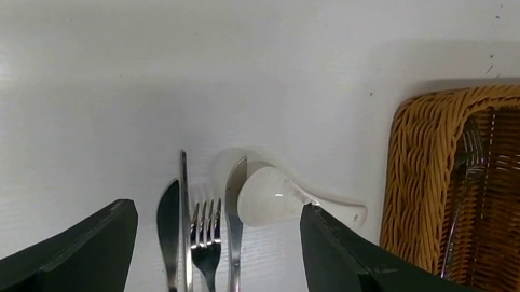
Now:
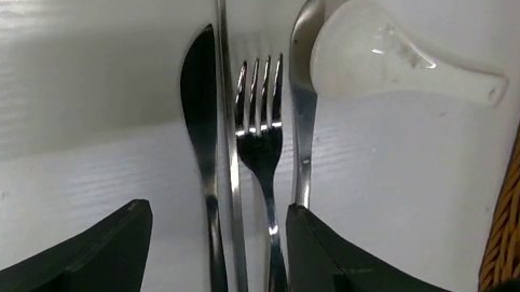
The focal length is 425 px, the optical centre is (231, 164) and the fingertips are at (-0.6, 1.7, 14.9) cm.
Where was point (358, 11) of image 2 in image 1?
[267, 172]
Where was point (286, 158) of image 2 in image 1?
[223, 262]
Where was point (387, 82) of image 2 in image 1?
[287, 212]
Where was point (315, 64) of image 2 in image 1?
[240, 203]
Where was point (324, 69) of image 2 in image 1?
[246, 205]
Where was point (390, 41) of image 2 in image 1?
[287, 188]
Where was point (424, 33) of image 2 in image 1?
[309, 183]
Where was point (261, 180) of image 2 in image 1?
[207, 277]
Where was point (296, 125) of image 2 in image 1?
[230, 240]
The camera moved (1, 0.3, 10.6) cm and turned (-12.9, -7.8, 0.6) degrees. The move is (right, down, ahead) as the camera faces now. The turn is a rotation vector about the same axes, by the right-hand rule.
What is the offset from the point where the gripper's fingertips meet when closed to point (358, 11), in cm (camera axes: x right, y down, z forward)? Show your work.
In image 1: (267, 172)
Lens distortion: small
Without the rotation = (267, 172) rotated by (12.9, 7.8, -0.6) degrees = (328, 73)
Parallax in y = 73 - 11 = 62 px
Pixels from centre = 73 - 164 = -91 px
Depth = (focal length * move down - pixels from centre * move ahead) / parallax = (425 * 0.3 - (-91) * 10.6) / 62 = (127.5 - (-964.6)) / 62 = 1092.1 / 62 = 17.6 cm
Right of the camera = (x - centre x) * depth / focal length = (358 - 231) * 17.6 / 425 = 5.3 cm
Down from the camera = (y - centre y) * depth / focal length = (11 - 164) * 17.6 / 425 = -6.3 cm
From the fingertips = (right, down, depth) - fingertips = (5.3, -6.3, 17.6) - (-0.6, 1.7, 14.9) = (5.9, -8.0, 2.7) cm
Is that point where the fingertips would close? no
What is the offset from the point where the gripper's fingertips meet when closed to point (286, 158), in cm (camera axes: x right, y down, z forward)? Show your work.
In image 1: (223, 262)
Lens distortion: small
Without the rotation = (223, 262) rotated by (12.9, 7.8, -0.6) degrees = (281, 165)
Parallax in y = 165 - 158 = 7 px, too small to triangulate
Estimated depth ~ 20.3 cm
Right of the camera = (x - centre x) * depth / focal length = (286 - 231) * 20.3 / 425 = 2.6 cm
Down from the camera = (y - centre y) * depth / focal length = (158 - 164) * 20.3 / 425 = -0.3 cm
From the fingertips = (right, down, depth) - fingertips = (2.6, -0.3, 20.3) - (-0.6, 1.7, 14.9) = (3.2, -2.0, 5.4) cm
Is that point where the fingertips would close? no
